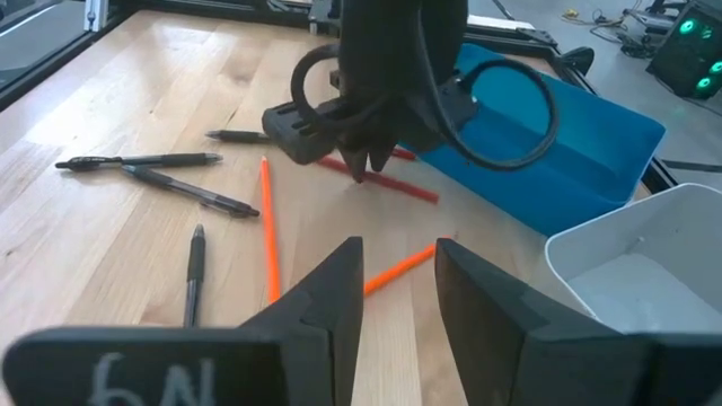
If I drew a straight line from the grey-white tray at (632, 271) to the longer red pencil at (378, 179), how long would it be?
9.6 inches
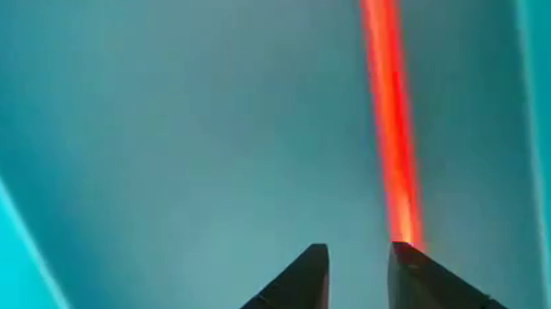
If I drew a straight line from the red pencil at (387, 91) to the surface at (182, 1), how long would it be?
2.4 inches
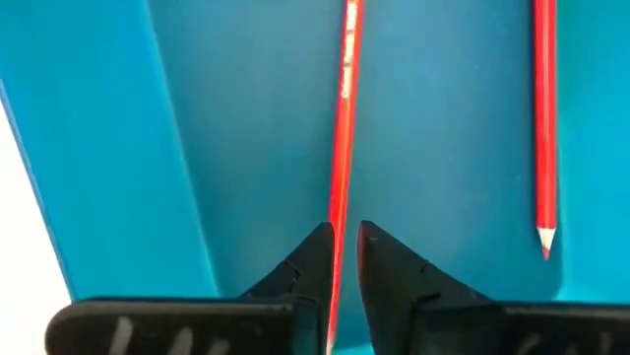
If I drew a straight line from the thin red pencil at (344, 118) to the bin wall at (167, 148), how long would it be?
2.7 inches
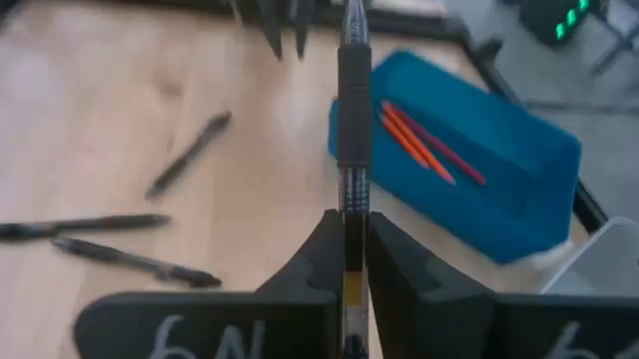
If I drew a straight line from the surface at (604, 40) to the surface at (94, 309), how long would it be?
162.0 inches
